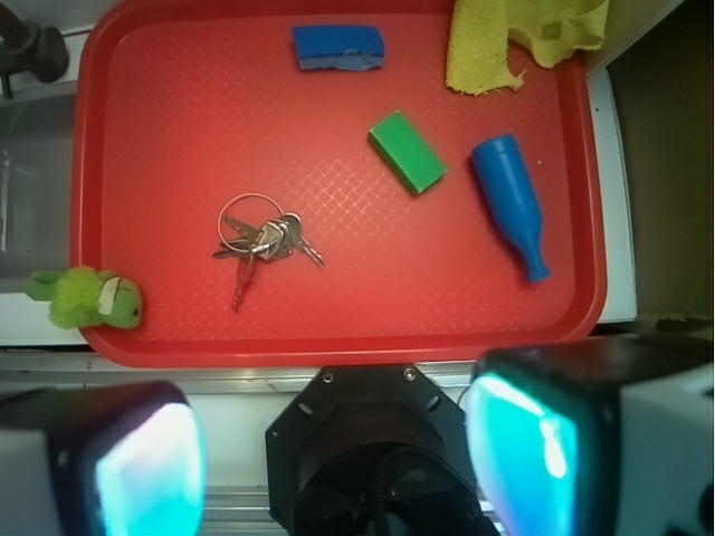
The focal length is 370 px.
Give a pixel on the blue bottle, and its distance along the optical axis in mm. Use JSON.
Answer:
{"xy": [511, 200], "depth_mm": 285}

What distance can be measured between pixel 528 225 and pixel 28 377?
450 mm

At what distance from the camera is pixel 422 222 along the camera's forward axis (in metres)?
0.309

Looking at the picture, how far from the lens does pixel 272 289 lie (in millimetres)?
304

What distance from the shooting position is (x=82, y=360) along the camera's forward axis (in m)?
0.308

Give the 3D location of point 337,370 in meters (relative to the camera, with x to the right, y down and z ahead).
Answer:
(-0.001, 0.074, 0.282)

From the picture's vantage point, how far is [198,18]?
0.315m

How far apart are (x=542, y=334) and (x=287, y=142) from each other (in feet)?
0.874

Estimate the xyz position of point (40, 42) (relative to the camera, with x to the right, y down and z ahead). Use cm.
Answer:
(-26.4, -20.4, 28.9)

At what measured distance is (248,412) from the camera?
0.302 metres

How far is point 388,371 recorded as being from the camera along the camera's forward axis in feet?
0.920

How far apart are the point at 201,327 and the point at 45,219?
180 mm

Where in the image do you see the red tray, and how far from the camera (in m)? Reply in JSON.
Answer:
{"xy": [168, 135], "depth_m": 0.310}

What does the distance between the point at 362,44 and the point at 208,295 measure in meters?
0.246

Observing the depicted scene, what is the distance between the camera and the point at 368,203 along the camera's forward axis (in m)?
0.309

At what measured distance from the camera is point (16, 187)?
1.040 feet
